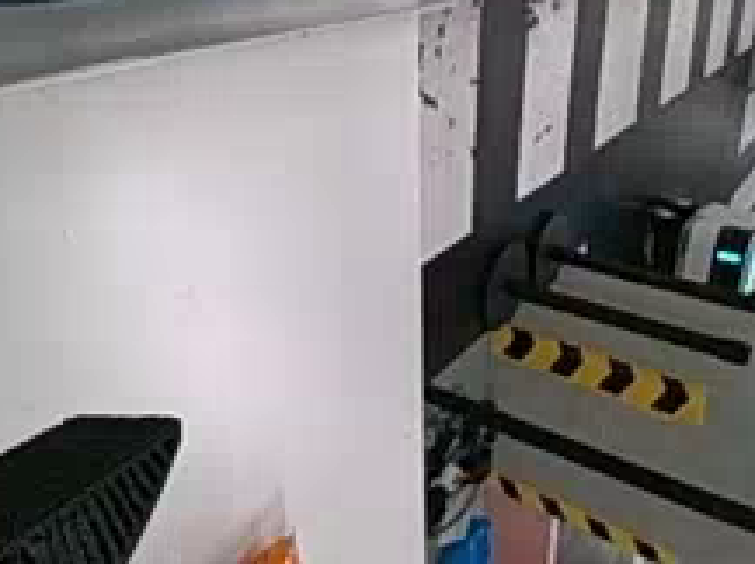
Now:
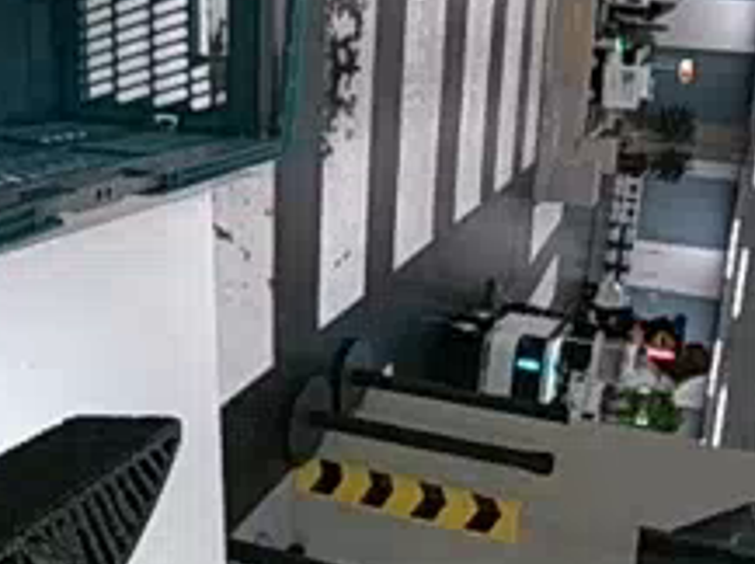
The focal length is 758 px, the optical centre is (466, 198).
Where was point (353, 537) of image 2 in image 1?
[540, 401]
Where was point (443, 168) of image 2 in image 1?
[651, 48]
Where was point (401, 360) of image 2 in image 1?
[597, 239]
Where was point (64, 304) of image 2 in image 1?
[280, 110]
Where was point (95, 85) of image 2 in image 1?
out of view
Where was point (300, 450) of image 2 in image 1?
[495, 316]
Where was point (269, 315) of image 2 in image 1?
[470, 183]
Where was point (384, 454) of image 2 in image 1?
[575, 328]
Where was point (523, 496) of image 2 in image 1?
[713, 382]
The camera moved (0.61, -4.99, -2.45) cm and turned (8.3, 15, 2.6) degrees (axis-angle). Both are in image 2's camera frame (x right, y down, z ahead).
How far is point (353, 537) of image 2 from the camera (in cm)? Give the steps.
In image 1: (540, 401)
Lens distortion: small
Corrected for the turn = (540, 401) rotated by (-8.3, -15, -2.6) degrees = (351, 528)
Disparity in y = 528 - 537 = -9 px, too small to triangulate
Depth by eye ~ 263.8 cm
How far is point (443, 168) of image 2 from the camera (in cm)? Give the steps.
In image 1: (651, 48)
Lens distortion: small
Corrected for the turn = (651, 48) rotated by (-8.3, -15, -2.6) degrees = (443, 159)
Disparity in y = 159 - 168 = -9 px, too small to triangulate
Depth by eye ~ 396.1 cm
